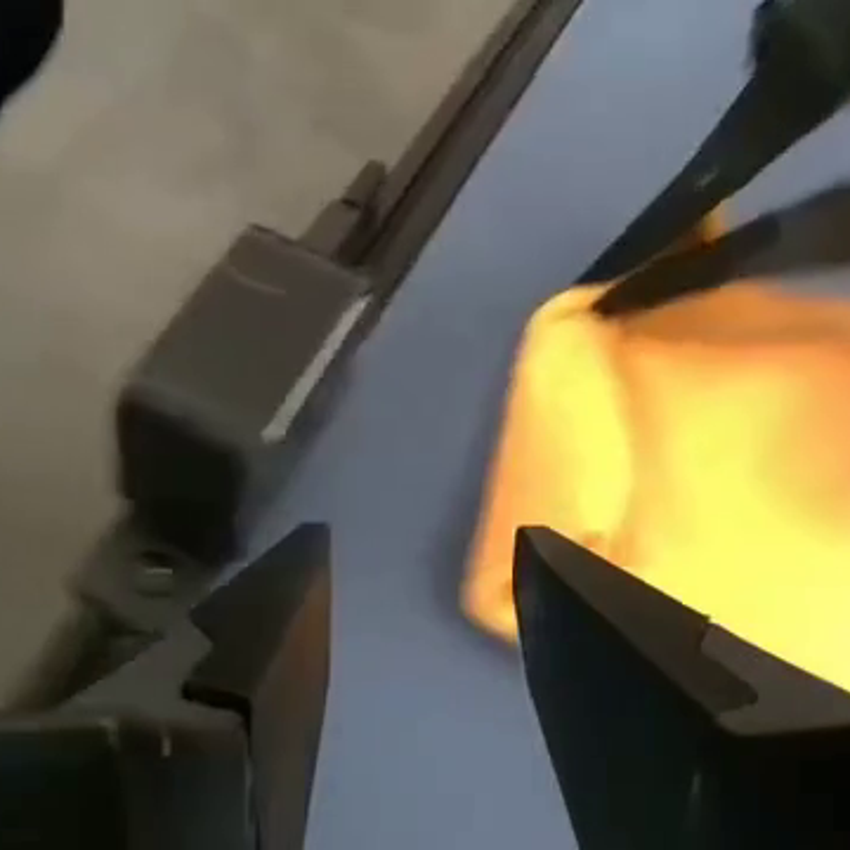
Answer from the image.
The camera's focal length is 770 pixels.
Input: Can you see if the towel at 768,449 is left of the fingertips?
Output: Nope.
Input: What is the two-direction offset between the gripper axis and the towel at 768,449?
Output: Right 10.2 cm, down 2.2 cm.
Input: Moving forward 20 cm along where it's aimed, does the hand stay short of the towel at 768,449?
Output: Nope.
